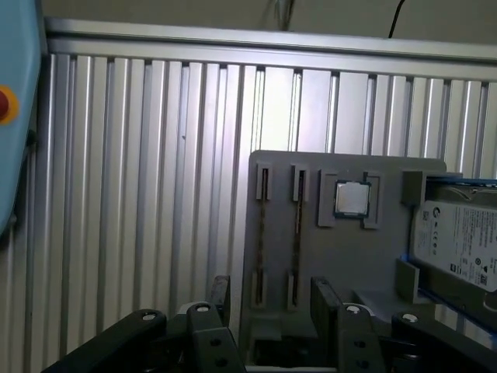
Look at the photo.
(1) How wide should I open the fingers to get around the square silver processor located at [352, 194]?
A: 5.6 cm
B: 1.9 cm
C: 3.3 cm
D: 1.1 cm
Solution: C
